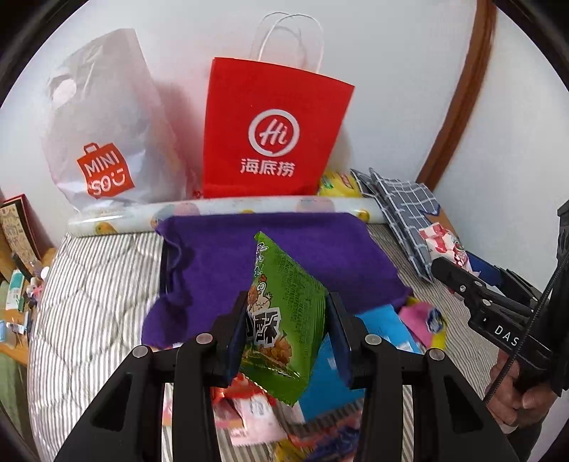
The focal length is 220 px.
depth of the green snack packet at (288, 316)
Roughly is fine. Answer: 86 millimetres, roughly.
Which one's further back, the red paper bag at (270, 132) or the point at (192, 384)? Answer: The red paper bag at (270, 132), it's more distant.
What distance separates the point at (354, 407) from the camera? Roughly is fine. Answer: The depth is 190 millimetres.
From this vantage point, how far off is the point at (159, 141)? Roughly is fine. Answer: It's roughly 261 millimetres from the lens.
